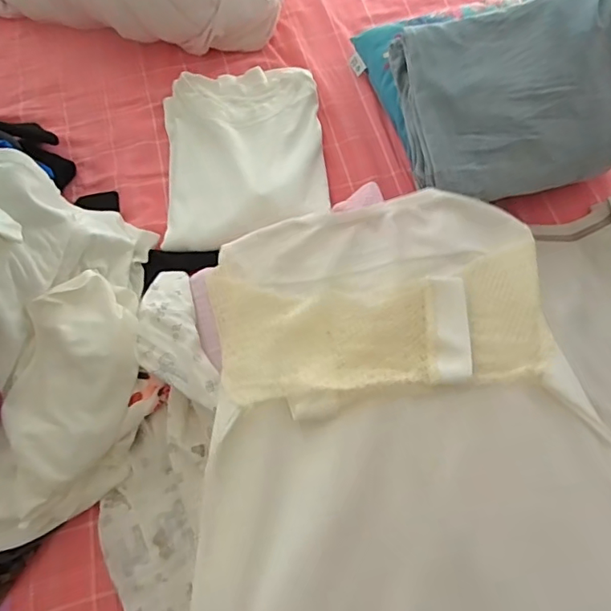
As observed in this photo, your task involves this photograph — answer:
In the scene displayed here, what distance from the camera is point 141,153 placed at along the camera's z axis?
0.866 meters

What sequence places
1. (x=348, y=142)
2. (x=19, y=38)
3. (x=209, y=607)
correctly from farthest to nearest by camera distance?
(x=19, y=38) → (x=348, y=142) → (x=209, y=607)

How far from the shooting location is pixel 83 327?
2.140 ft

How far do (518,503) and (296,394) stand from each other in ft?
0.805

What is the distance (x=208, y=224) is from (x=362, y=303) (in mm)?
274

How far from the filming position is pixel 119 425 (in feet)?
2.089

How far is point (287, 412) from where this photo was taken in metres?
0.587

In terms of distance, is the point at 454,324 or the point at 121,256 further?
the point at 121,256

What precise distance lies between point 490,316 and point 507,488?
0.180 metres

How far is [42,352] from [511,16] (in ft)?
2.481

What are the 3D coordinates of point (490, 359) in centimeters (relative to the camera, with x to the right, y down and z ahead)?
(20.1, 5.7, 57.9)

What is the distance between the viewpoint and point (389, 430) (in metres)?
0.565

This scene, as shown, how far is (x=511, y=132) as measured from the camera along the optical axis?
2.213 feet

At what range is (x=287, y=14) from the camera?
0.968 m

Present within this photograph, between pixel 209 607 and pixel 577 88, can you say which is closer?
pixel 209 607

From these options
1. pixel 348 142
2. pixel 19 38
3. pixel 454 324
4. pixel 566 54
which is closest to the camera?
pixel 454 324

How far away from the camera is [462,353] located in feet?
1.916

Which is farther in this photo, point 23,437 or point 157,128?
point 157,128

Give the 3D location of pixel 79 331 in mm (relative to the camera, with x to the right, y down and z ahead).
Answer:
(-279, 31, 651)

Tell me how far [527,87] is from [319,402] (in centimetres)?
48.5

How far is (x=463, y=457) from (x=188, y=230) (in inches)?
18.81

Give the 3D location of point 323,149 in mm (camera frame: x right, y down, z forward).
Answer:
(31, -258, 847)

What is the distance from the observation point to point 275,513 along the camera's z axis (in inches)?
21.85
